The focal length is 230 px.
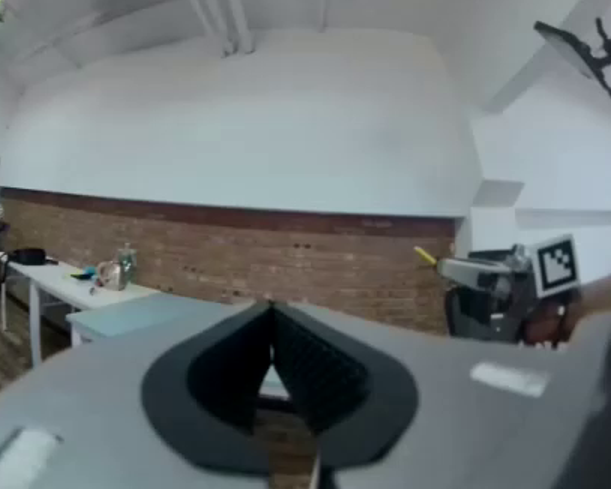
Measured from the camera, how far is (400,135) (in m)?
1.415

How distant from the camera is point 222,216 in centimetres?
150.7

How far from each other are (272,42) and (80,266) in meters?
2.612

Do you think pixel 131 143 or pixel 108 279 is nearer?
pixel 108 279

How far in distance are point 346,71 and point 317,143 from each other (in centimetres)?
68.7

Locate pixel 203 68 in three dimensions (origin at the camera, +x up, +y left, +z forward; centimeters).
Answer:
(144.9, 82.5, 140.7)

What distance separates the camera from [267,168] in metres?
1.387

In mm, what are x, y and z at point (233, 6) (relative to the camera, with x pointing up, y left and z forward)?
(1574, 433, 957)

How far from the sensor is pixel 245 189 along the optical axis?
1382mm

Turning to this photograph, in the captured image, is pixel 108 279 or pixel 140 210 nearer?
pixel 108 279

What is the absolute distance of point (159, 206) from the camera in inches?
59.06

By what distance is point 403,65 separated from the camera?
4.724ft

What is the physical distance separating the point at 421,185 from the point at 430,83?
89.0 cm

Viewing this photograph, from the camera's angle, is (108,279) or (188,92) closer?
(108,279)

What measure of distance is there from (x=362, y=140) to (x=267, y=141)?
637 mm

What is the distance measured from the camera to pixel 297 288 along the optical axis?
150.5cm

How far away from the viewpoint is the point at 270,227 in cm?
151.5

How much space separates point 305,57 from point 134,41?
180.8cm

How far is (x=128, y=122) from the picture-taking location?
1.378 meters

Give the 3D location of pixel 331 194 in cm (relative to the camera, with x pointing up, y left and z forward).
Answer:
(30.5, -16.2, 139.3)

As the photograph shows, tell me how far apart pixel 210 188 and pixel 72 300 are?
110.1cm
